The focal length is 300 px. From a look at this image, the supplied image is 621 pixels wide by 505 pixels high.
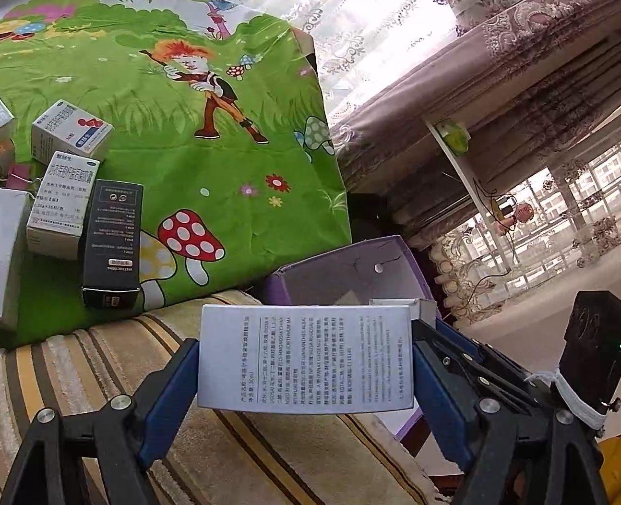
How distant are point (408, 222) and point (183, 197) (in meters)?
1.691

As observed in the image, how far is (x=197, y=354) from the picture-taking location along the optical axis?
0.338ft

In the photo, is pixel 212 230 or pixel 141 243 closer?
pixel 141 243

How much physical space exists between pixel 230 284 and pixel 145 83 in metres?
0.280

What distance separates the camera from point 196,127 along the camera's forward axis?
1.005 ft

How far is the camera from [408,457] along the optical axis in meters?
0.168

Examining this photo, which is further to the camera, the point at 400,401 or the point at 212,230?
the point at 212,230

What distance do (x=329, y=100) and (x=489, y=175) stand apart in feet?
3.300

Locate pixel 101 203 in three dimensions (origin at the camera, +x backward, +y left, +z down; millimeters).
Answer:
(-163, 141, -34)

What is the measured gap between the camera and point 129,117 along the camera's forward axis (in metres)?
0.251

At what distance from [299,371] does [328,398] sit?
14 mm

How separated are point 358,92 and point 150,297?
1.098 metres

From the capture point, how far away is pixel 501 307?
1597mm

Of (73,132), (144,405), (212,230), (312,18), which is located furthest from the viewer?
(312,18)

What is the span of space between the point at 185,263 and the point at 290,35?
1.416 feet

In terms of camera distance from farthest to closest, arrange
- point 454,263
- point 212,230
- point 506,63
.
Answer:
point 454,263 → point 506,63 → point 212,230

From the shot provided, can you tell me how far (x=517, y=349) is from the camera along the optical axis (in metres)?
1.192

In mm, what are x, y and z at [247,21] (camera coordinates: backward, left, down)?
(-444, 120, -458)

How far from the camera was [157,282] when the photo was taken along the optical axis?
20.6 centimetres

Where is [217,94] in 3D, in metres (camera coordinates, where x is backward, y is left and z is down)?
(-0.371, 0.133, -0.231)

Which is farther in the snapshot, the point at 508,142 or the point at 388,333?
the point at 508,142

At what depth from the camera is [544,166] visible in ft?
4.005

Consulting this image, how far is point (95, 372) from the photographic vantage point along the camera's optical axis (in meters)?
0.108
